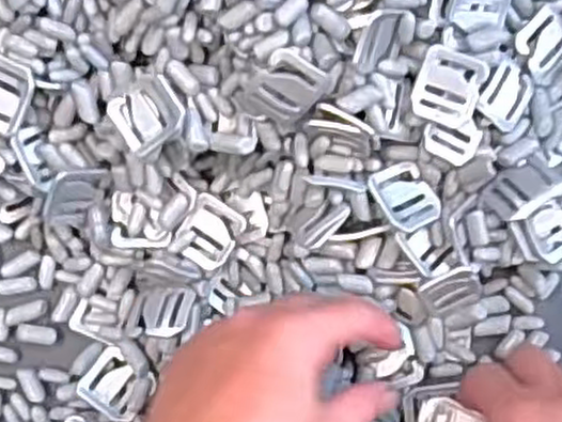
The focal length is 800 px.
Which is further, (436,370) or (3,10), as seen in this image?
(436,370)

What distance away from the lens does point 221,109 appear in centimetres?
38.6

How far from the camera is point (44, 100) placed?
0.40m

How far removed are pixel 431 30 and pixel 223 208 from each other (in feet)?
0.46

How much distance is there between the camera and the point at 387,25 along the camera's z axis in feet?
1.18

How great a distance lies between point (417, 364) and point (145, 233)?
0.511 feet

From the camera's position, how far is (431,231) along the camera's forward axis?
400 mm

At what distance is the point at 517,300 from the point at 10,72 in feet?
0.91

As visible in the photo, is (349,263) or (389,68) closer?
(389,68)

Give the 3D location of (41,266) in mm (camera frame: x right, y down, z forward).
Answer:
(-127, 29, 433)

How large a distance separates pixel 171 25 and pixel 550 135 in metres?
0.20

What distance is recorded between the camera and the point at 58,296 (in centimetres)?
43.5

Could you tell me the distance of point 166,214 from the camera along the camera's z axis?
0.41m

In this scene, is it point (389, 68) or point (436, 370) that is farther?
point (436, 370)

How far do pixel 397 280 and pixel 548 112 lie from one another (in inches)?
4.45

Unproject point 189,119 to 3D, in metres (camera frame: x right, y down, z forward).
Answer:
(-0.043, -0.043, 0.377)

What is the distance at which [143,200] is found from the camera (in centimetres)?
41.4

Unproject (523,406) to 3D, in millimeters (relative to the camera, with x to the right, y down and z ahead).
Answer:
(101, 82, 332)

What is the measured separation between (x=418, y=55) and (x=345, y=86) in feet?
0.13

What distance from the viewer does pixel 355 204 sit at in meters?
0.39

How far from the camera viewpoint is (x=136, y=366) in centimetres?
42.2
